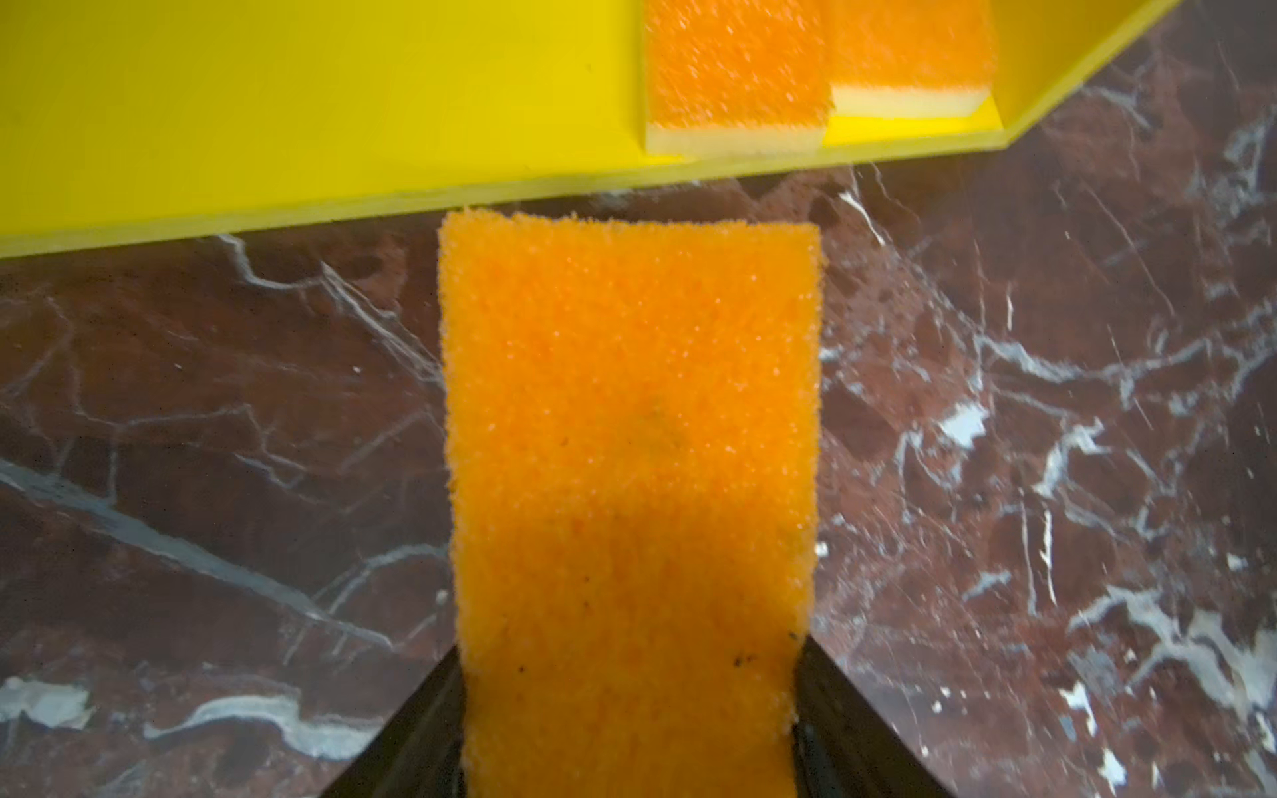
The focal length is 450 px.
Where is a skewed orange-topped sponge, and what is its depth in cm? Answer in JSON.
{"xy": [632, 370], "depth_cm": 7.3}
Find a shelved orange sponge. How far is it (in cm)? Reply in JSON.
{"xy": [911, 51], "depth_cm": 17.3}
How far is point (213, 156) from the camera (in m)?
0.17
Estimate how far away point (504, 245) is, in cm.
7.3
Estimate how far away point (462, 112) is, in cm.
17.7
